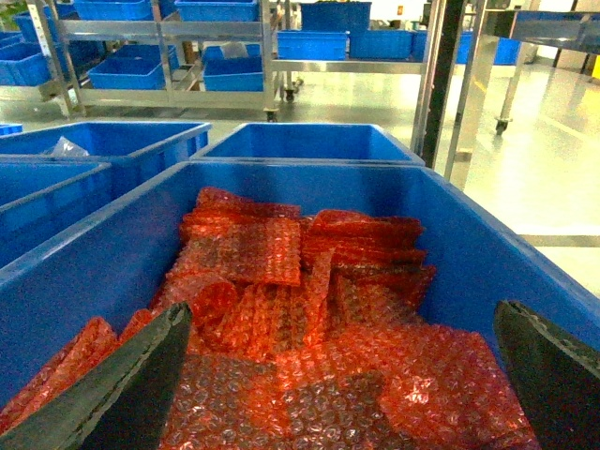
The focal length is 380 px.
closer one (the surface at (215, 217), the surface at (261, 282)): The surface at (261, 282).
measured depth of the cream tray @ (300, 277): No cream tray in view.
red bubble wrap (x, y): (282, 309)
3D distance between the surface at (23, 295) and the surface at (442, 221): 0.383 m.
